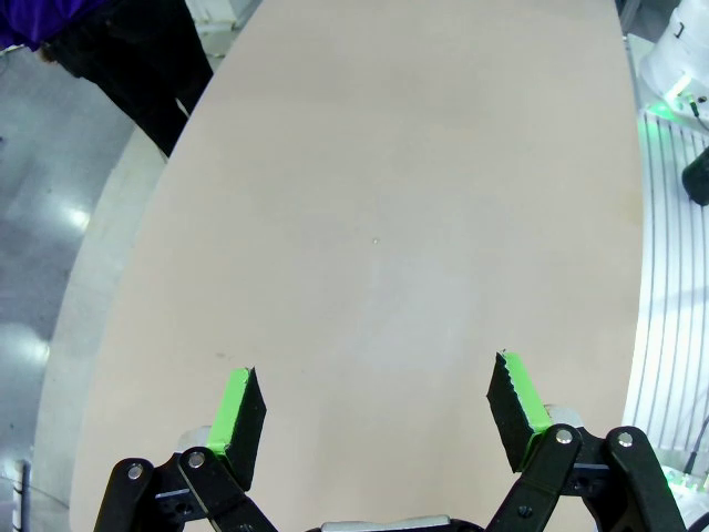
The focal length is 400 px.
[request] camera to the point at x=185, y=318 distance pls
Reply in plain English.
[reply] The distance from the camera to the point at x=185, y=318 is 0.430 meters.
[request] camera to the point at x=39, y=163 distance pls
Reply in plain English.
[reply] The distance from the camera to the point at x=39, y=163 is 1.787 meters.
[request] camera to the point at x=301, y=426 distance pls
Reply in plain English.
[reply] The distance from the camera to the point at x=301, y=426 is 0.381 meters.
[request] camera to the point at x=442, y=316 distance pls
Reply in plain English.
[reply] The distance from the camera to the point at x=442, y=316 is 0.393 meters.
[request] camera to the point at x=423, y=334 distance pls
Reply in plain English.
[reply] The distance from the camera to the point at x=423, y=334 is 0.390 meters.
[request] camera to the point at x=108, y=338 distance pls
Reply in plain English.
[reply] The distance from the camera to the point at x=108, y=338 is 0.437 meters.
